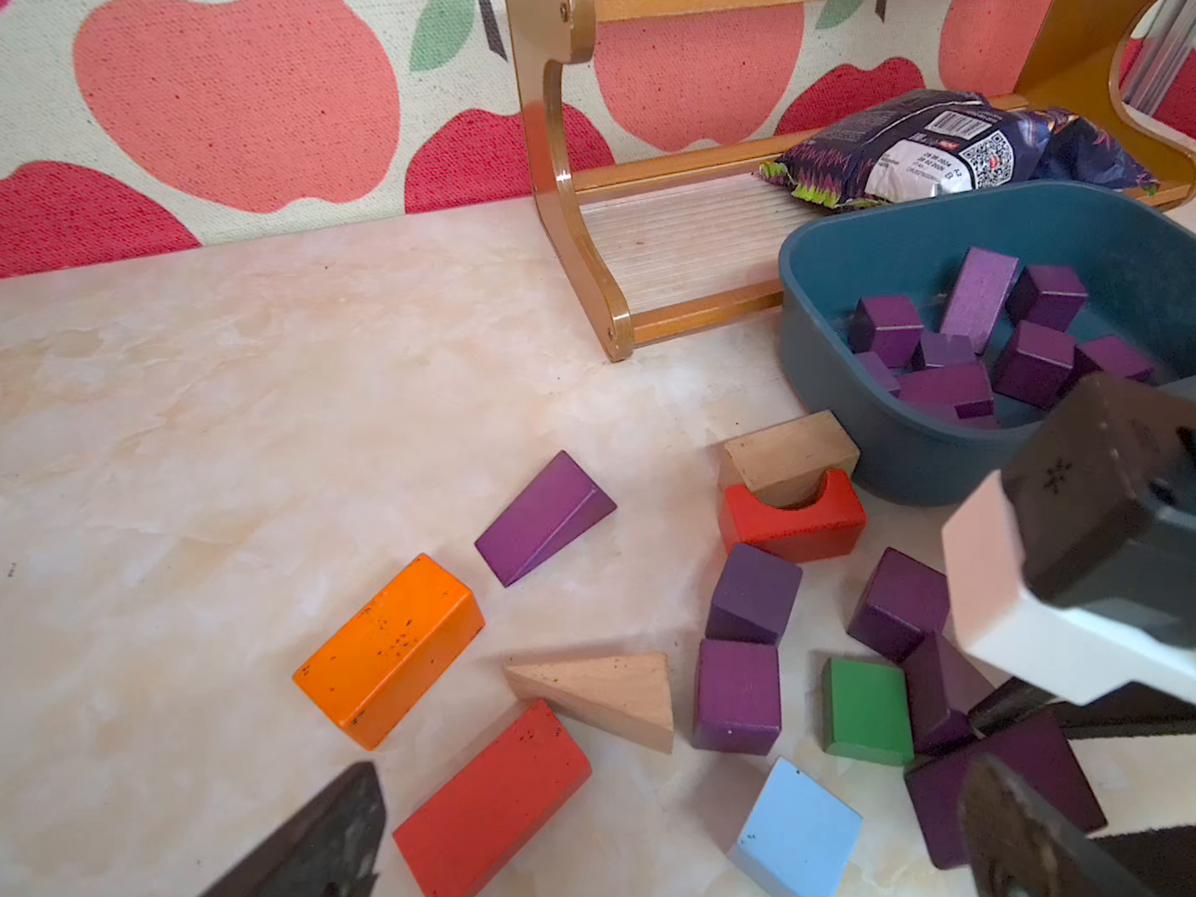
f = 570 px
Is the red block at (474,824) too wide for the robot's fingers, which open to 2 centimeters?
yes
Judging by the photo, is the red block at (474,824) more to the left or more to the right than the light-blue block at (791,852)?
left
